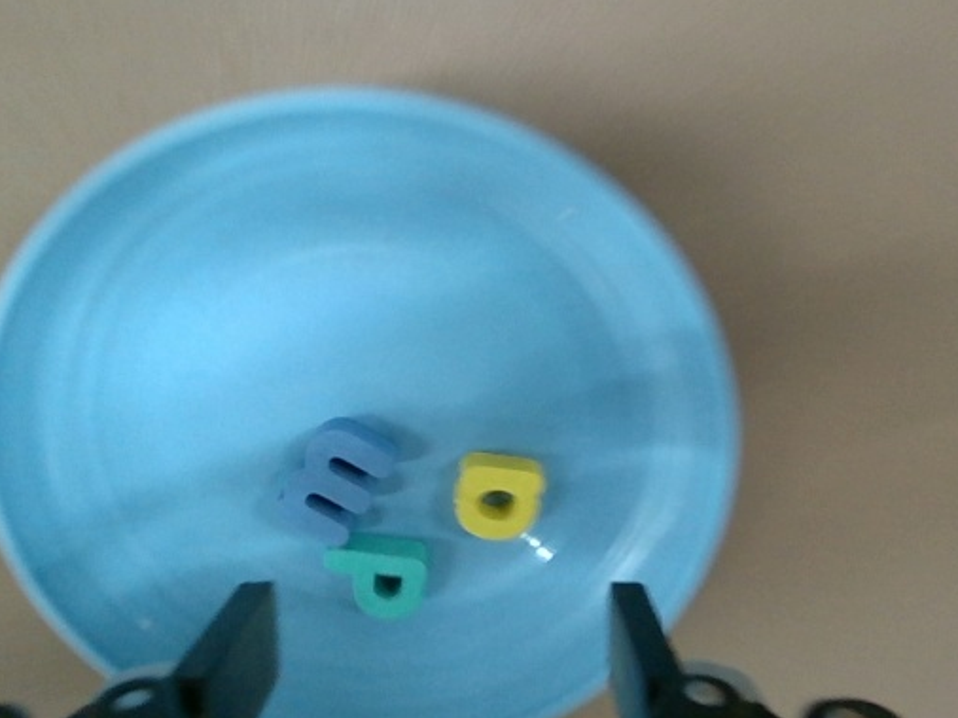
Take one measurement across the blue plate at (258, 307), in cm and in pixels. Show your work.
True size ≈ 19.7 cm
Edges: (16, 258), (698, 586)
Size in the image = √((698 - 16)² + (586 - 258)²) = 757 px
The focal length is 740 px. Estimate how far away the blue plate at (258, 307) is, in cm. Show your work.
Depth = focal length × true size / size in the image = 740 × 19.7 / 757 = 19.3 cm
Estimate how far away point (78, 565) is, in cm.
20.5
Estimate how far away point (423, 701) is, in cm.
23.0
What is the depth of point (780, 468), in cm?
22.9
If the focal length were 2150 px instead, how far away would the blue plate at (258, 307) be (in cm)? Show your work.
Depth = focal length × true size / size in the image = 2150 × 19.7 / 757 = 56.0 cm
